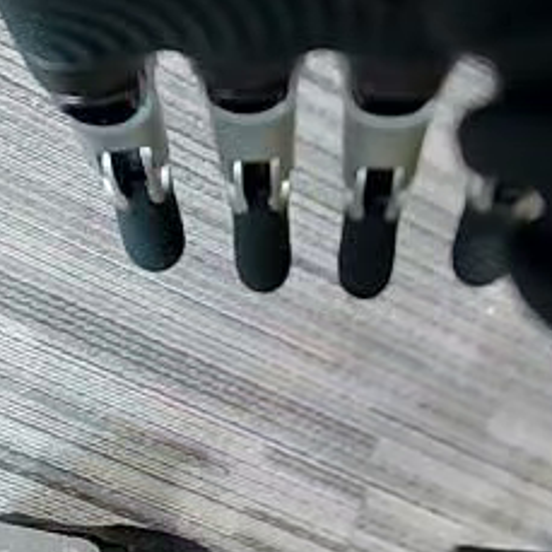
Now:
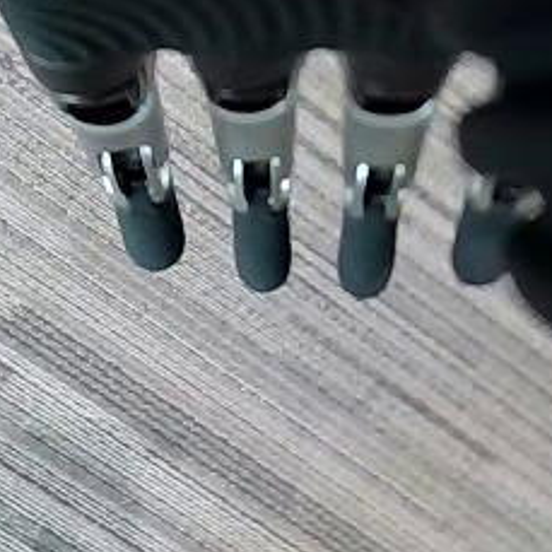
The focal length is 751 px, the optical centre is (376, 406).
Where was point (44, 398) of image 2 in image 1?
out of view
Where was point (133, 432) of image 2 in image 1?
[20, 325]
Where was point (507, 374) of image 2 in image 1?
hidden
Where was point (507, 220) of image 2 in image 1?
on the gripper
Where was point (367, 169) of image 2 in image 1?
on the gripper
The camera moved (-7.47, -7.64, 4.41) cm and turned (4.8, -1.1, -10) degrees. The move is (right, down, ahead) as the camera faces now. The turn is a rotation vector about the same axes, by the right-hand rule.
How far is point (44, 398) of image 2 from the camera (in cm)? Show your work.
In image 1: out of view, so can't triangulate
Depth ≈ 51.8 cm
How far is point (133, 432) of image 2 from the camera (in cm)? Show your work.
In image 1: (20, 325)
Lens distortion: small
Without the rotation = (20, 325) rotated by (-4.8, 1.1, 10) degrees = (54, 330)
Parallax in y = 330 - 432 = -102 px
Pixels from centre = 330 - 406 = -76 px
Depth = (focal length · move down - pixels from centre · move ahead) / parallax = (751 · (-7.64) - (-76) · 4.41) / (-102) = (-5737.64 - (-335.16)) / (-102) = -5402.48 / (-102) = 53.0 cm
